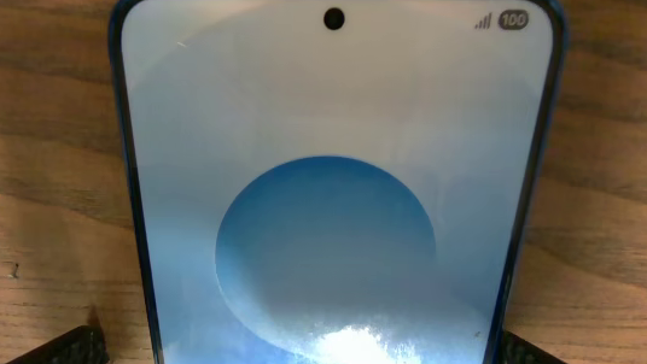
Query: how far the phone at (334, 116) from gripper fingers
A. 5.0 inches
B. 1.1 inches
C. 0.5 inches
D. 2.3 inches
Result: D
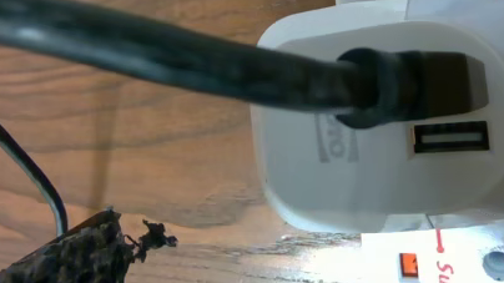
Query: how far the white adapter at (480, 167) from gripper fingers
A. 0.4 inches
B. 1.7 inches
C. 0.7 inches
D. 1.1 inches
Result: B
